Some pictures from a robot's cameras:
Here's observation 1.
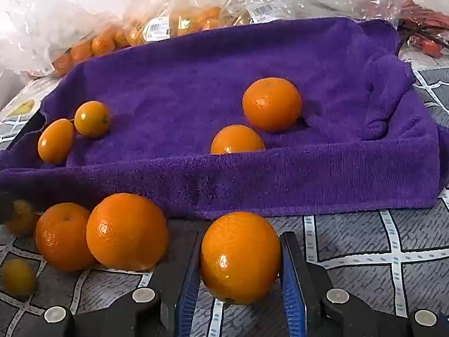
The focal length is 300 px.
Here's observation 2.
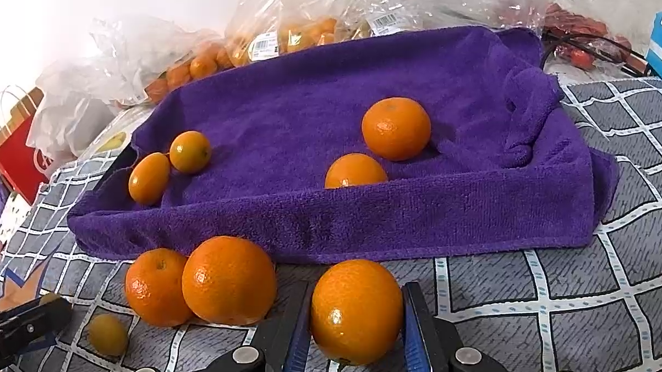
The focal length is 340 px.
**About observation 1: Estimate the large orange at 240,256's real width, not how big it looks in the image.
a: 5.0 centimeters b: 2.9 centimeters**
b

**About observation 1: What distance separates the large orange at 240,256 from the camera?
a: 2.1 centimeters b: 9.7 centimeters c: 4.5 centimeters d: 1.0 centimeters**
b

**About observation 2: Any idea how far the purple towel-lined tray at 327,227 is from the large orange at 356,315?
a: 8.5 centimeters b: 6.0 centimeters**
b

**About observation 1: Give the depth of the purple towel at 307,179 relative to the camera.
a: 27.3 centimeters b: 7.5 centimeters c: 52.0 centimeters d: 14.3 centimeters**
d

